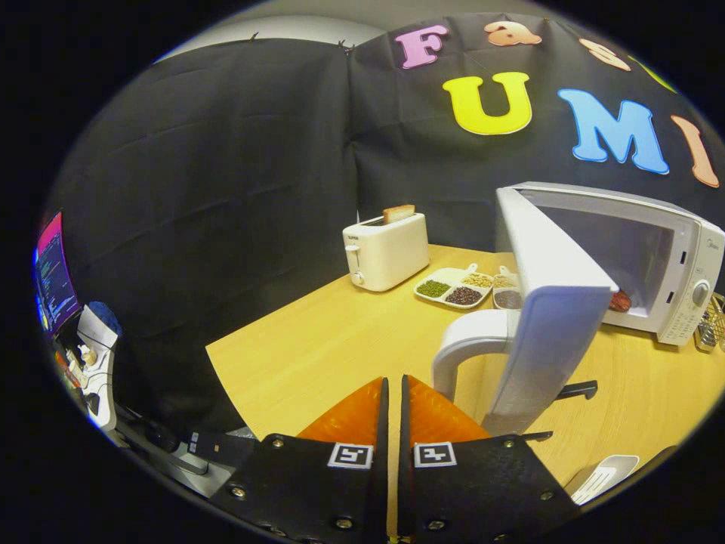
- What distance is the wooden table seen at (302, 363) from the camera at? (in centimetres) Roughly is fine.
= 38
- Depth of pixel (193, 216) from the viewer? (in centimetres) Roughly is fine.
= 63
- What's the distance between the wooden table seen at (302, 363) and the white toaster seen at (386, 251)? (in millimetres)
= 304
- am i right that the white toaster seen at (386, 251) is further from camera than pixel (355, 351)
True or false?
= true
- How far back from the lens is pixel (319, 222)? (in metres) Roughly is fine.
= 0.92
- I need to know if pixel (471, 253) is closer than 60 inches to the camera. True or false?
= true
